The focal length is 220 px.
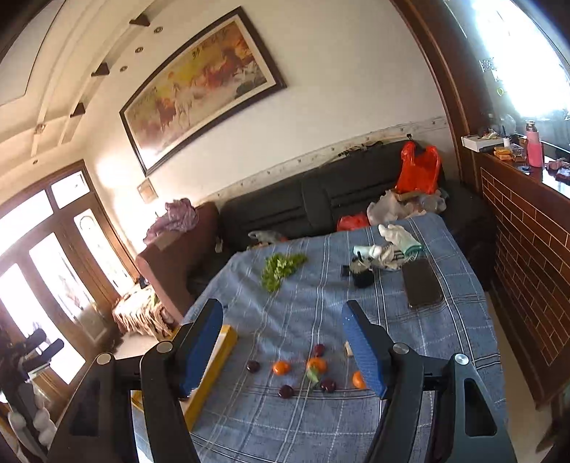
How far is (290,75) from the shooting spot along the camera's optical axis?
1466mm

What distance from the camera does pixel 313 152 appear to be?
1730 millimetres

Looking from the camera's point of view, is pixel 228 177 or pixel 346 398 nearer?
pixel 346 398

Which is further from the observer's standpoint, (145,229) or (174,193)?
(145,229)

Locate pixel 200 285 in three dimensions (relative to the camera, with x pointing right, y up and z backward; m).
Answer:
(-0.645, -0.403, -1.578)

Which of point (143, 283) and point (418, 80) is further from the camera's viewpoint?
point (143, 283)

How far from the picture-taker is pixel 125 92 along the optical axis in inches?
70.76

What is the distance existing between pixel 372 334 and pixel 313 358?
355 mm

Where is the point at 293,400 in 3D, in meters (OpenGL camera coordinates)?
(0.017, -0.310, -0.326)

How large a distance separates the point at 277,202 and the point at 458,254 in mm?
1436

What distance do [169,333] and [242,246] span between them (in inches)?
41.94

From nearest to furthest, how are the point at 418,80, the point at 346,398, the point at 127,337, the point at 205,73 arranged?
the point at 346,398 < the point at 418,80 < the point at 205,73 < the point at 127,337

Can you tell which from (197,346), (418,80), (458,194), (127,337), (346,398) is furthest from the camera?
(127,337)

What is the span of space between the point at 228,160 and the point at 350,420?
2.057 meters

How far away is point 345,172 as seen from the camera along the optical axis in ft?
5.032

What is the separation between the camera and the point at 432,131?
1.347 meters

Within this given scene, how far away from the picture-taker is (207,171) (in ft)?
6.781

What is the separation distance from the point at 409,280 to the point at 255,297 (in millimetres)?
448

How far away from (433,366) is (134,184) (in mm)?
3162

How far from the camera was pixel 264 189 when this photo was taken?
73.58 inches

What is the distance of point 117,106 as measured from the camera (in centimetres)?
190.5

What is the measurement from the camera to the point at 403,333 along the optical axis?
0.355 m

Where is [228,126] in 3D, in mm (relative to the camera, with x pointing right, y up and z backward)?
(-496, 946, -1794)
